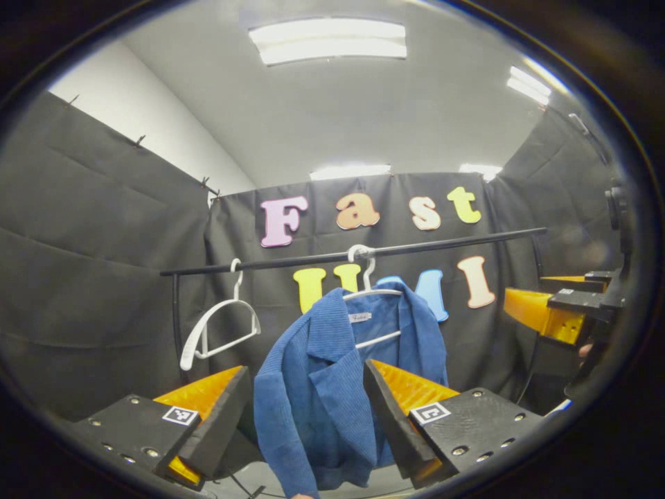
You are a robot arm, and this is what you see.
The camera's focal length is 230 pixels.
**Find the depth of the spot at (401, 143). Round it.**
233 centimetres, roughly.

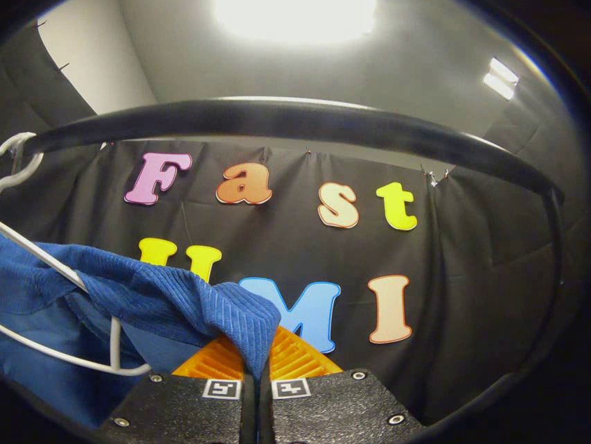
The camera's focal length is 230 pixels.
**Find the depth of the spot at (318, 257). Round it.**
77 centimetres, roughly.

